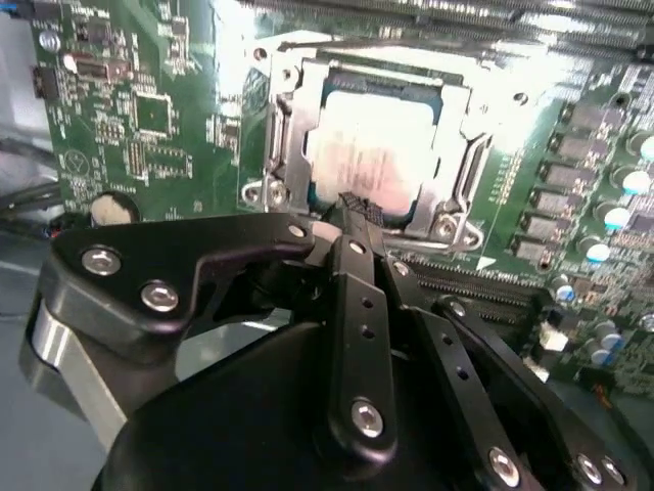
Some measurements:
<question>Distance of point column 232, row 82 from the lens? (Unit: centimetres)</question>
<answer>15.5</answer>
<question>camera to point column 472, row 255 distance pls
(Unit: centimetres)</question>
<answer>17.0</answer>
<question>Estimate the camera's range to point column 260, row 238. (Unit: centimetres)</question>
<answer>9.9</answer>
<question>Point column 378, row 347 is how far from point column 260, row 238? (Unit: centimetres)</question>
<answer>3.9</answer>
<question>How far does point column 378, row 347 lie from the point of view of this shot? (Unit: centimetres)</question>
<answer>7.9</answer>
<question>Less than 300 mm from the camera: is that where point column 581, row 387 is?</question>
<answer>yes</answer>
